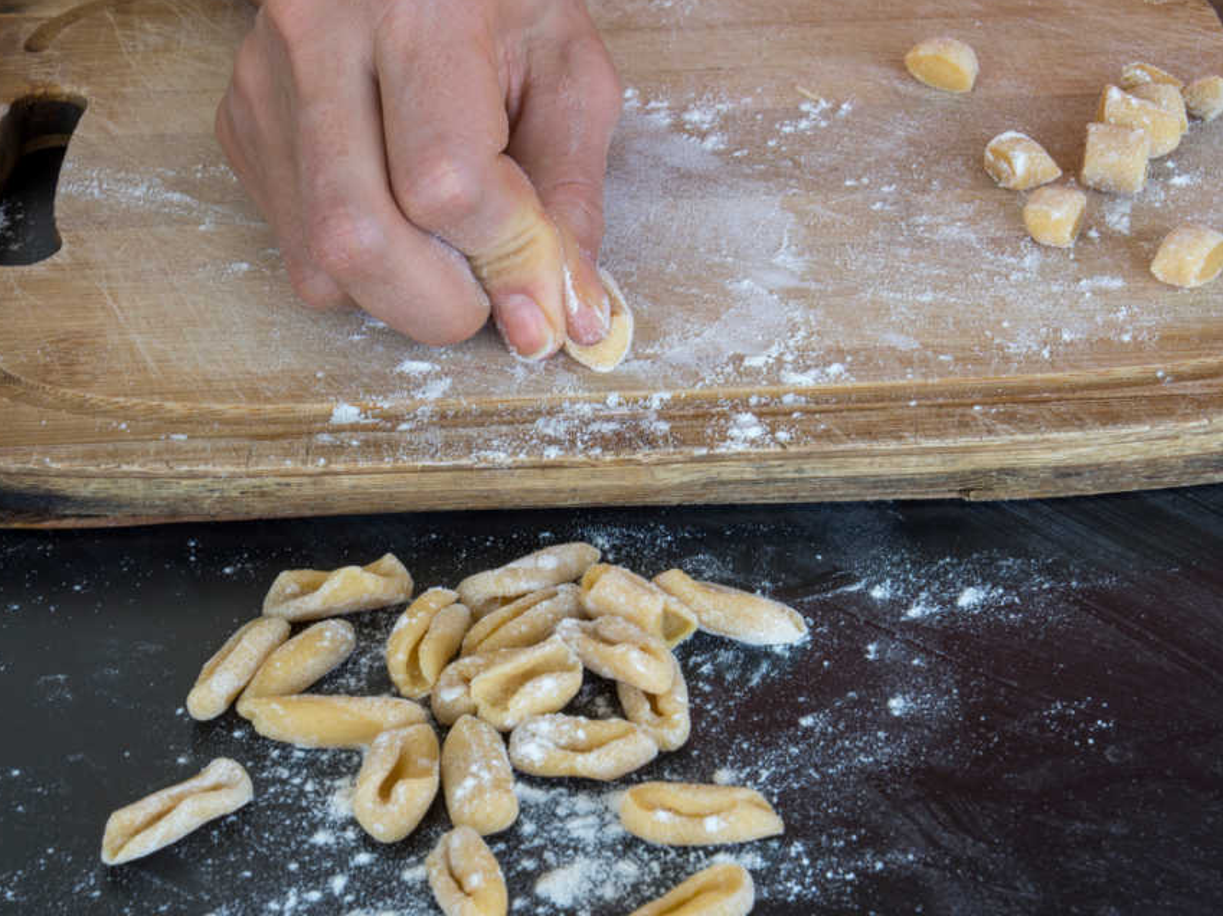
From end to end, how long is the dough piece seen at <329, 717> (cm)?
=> 3.8 cm
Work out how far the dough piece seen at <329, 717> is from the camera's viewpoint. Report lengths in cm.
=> 51.6 cm
